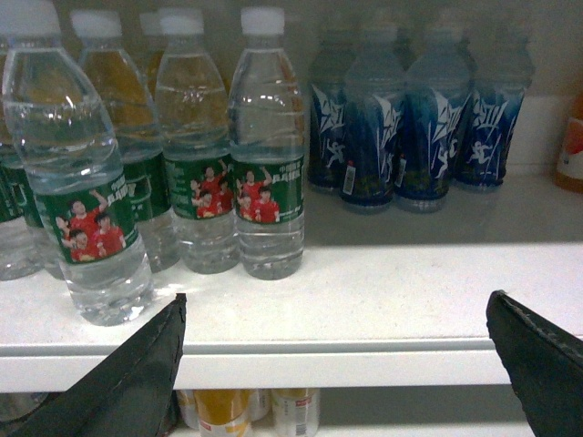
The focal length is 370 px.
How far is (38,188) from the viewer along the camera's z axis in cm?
23.4

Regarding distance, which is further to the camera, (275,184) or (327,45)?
(327,45)

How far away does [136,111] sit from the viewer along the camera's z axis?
0.290 meters

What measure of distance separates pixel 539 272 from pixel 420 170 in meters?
0.171

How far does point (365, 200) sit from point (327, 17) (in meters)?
0.236

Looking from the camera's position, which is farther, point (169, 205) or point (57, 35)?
point (169, 205)

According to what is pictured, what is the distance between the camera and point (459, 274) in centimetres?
35.8

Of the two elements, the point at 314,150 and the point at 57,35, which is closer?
the point at 57,35

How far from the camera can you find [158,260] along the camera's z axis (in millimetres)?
356

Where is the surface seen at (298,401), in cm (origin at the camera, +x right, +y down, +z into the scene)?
(0.1, 23.0, 47.5)

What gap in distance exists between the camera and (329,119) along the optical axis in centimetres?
47.6

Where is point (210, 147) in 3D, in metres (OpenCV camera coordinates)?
(-0.071, -0.065, 0.300)

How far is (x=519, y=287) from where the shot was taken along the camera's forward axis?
0.340m

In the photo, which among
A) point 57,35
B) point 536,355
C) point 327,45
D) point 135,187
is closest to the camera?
point 536,355

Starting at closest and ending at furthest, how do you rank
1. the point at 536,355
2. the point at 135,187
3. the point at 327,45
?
1. the point at 536,355
2. the point at 135,187
3. the point at 327,45

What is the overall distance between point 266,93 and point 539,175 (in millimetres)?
506

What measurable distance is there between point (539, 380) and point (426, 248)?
0.330 meters

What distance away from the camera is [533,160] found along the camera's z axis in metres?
0.571

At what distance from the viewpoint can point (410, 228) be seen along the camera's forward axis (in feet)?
1.436

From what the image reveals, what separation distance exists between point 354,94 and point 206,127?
194mm

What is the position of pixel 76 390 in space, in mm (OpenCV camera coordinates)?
(-41, 31, 68)

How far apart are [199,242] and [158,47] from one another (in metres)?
0.176

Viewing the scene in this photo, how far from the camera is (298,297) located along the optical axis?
1.078 ft
